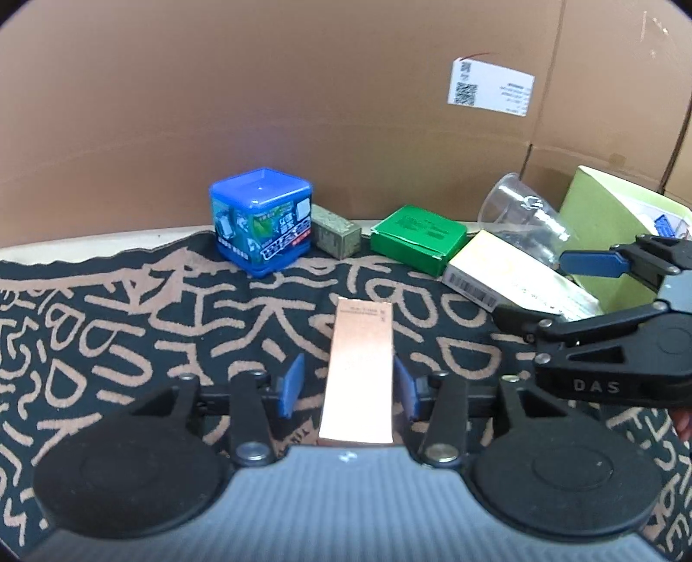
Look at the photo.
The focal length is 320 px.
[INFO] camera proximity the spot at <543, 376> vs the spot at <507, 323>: the spot at <543, 376>
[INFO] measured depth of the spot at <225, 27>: 15.3 cm
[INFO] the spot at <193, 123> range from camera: 19.8 cm
